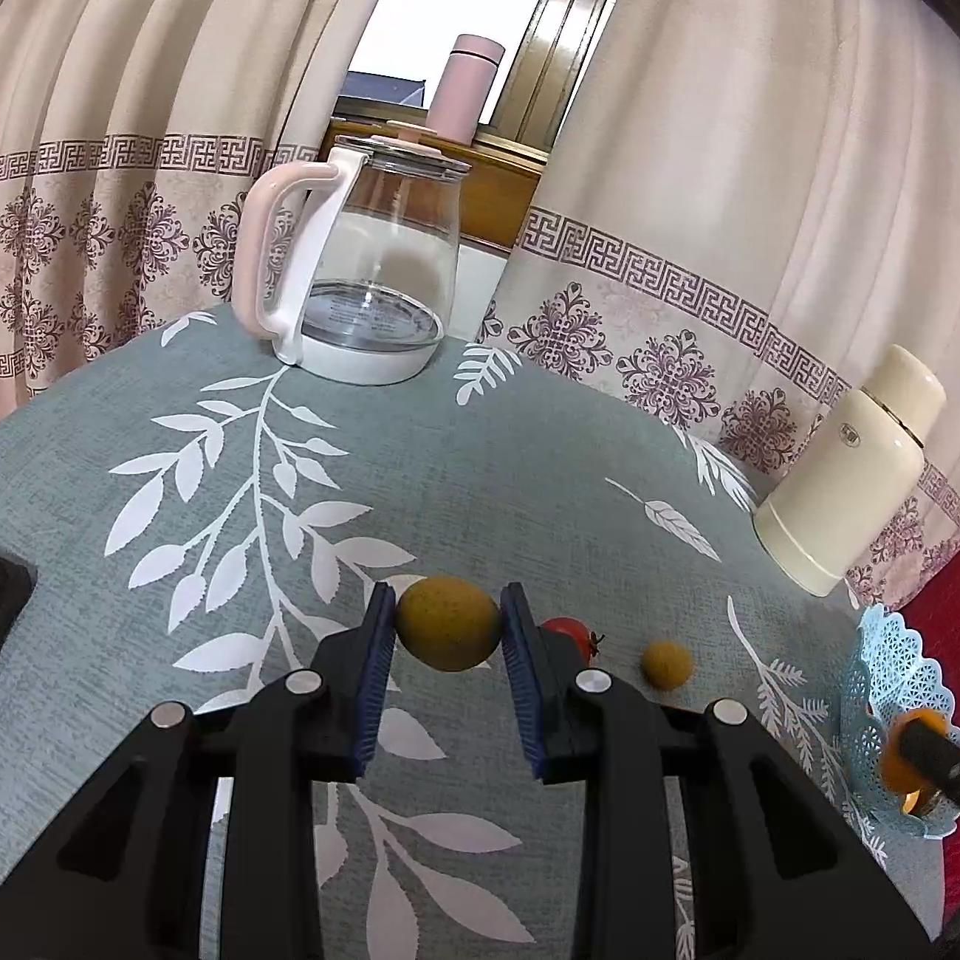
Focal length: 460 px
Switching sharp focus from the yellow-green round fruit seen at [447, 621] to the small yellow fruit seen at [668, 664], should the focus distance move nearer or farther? Farther.
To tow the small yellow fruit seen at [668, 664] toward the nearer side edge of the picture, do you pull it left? No.
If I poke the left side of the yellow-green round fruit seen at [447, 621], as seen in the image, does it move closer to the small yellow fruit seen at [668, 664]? Yes.
